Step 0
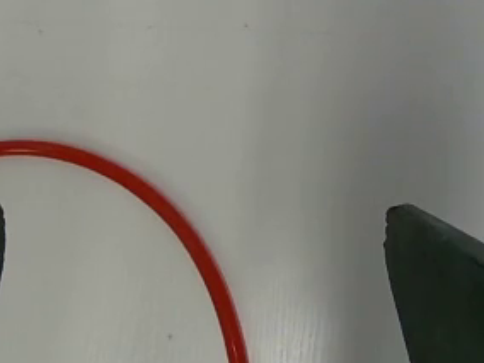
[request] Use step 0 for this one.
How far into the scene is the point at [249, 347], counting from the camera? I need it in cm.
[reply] 48.5
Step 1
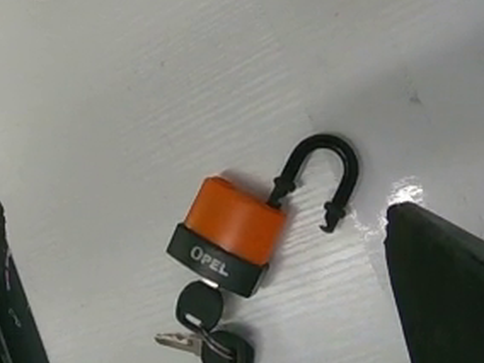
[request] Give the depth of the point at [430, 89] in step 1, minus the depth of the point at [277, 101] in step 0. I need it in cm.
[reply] -21.4
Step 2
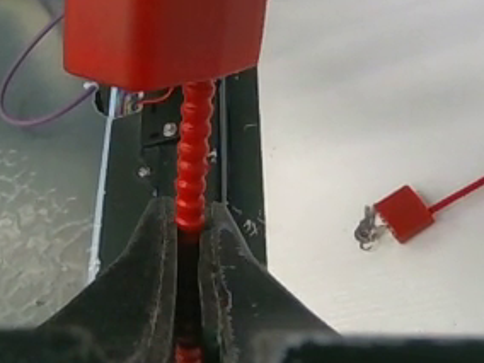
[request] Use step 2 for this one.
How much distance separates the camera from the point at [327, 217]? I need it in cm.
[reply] 55.0
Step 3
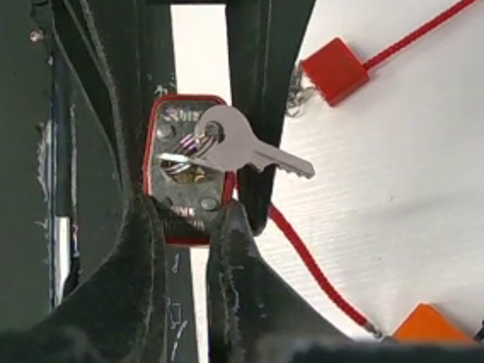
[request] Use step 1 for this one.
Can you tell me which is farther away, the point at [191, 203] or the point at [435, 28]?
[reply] point at [191, 203]
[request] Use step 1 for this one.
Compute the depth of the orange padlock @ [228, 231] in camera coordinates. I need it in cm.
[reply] 30.7
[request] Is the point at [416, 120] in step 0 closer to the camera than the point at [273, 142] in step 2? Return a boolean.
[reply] true
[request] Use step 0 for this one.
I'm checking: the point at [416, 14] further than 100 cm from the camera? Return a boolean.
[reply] false
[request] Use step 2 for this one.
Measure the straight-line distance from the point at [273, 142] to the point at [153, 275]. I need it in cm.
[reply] 51.4
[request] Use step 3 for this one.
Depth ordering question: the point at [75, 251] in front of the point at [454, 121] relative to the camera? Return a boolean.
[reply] false
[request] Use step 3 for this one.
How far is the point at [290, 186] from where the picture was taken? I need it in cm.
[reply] 42.7
